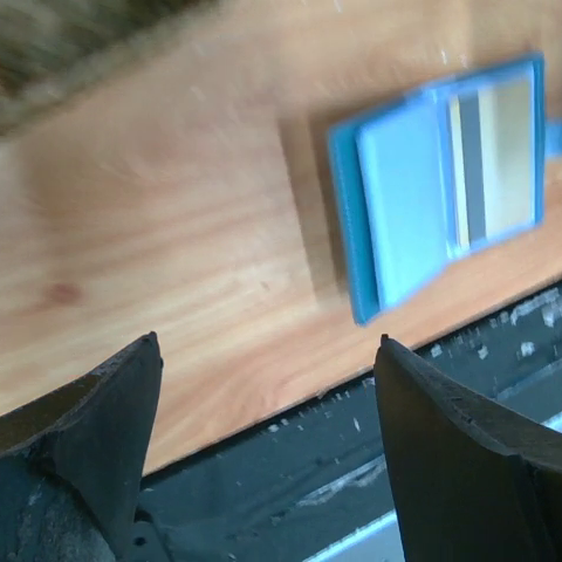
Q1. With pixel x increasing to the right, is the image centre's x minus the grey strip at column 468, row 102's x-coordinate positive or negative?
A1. negative

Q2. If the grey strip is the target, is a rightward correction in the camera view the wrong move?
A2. no

